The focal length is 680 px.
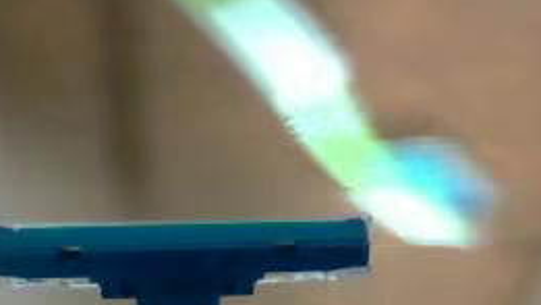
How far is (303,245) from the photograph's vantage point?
7.9cm

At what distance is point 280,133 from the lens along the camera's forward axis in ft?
0.733

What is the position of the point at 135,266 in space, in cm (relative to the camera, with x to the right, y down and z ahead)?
(-1.5, 1.3, 7.4)

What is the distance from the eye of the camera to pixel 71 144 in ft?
0.640

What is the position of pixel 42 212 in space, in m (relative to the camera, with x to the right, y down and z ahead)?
(-0.068, 0.018, 0.194)

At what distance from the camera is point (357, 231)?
0.082 meters

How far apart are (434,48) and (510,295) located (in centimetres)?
10.3

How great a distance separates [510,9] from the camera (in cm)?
25.5

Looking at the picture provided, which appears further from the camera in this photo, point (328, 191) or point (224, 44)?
point (328, 191)

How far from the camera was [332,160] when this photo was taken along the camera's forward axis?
23.1 cm

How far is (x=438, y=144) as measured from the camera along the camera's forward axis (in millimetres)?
250

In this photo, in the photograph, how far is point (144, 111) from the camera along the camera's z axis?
0.203 metres

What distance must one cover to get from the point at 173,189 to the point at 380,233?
0.079m

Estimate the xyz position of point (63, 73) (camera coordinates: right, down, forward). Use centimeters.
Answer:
(-6.0, -2.3, 19.2)

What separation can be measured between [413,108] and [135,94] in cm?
9.8

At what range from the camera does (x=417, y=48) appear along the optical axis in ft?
0.792

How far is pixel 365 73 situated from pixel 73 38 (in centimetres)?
9.7

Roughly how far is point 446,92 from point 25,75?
0.471 feet

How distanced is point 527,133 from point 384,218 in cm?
6.6
